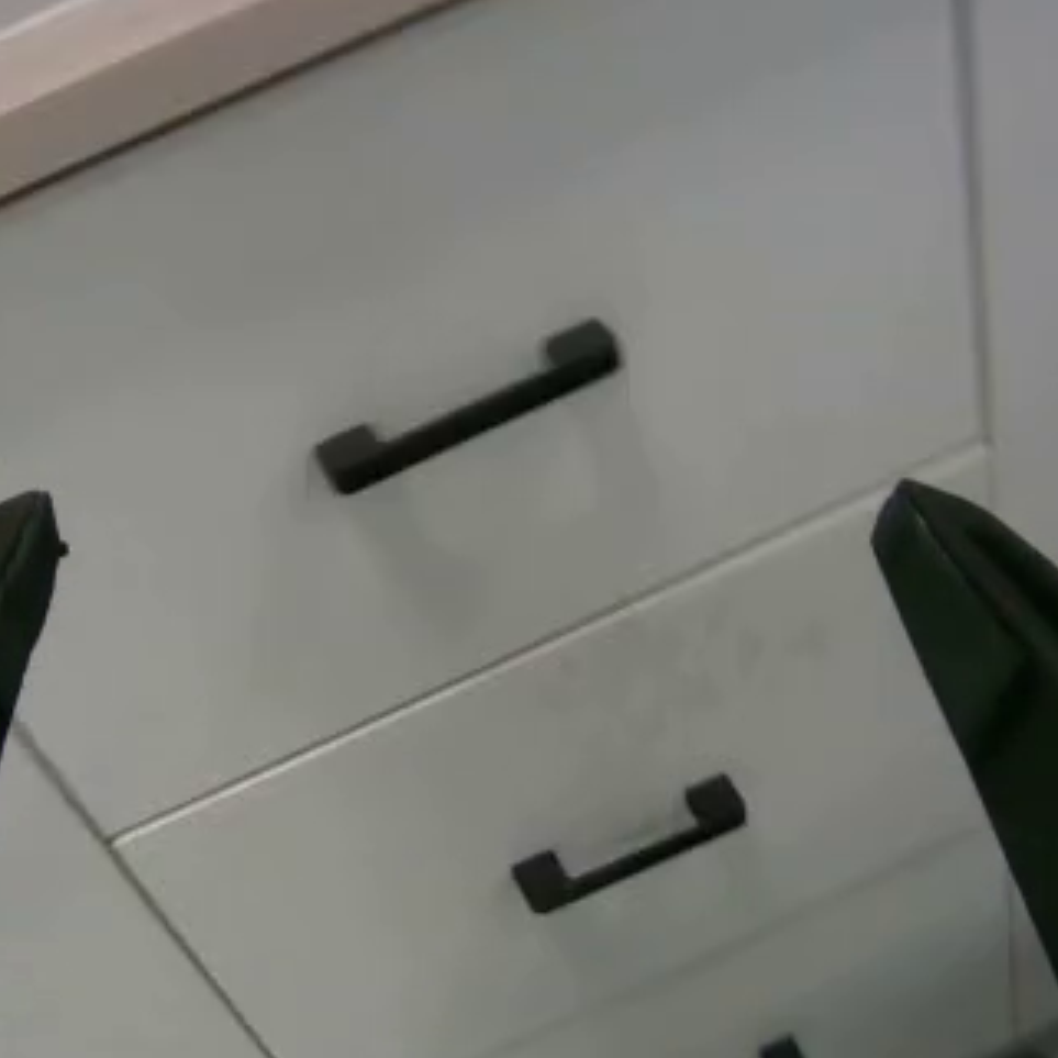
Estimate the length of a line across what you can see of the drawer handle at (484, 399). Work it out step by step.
Real size ≈ 9.3 cm
Endpoints: (323, 474), (613, 341)
Apparent size = √((613 - 323)² + (474 - 341)²) = 319 px
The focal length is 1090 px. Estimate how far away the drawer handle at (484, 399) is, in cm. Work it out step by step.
Depth = focal length × real size / apparent size = 1090 × 9.3 / 319 = 31.8 cm
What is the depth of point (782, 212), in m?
0.32
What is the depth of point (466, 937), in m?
0.44
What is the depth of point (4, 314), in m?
0.28
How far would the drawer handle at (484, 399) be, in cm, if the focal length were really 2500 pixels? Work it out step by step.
Depth = focal length × real size / apparent size = 2500 × 9.3 / 319 = 72.9 cm
